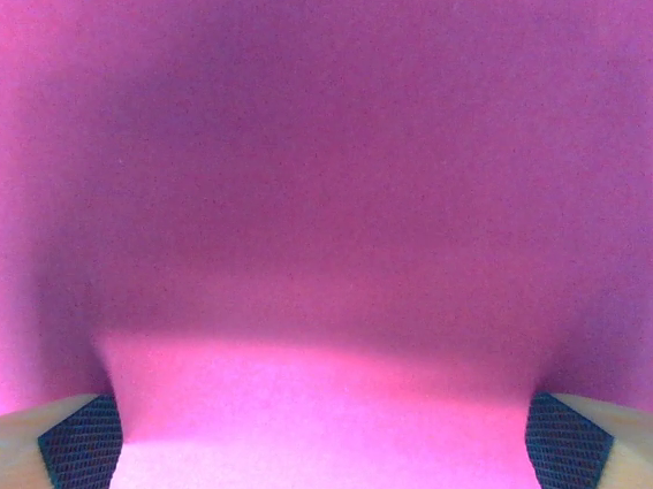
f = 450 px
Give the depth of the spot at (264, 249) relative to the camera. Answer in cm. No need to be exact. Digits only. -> 8
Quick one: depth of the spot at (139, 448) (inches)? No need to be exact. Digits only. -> 4
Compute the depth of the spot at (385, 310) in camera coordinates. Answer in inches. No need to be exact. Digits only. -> 3
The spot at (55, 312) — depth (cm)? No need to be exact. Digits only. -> 9
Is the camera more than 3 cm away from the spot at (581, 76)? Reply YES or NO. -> YES
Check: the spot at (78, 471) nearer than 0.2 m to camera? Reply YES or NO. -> YES
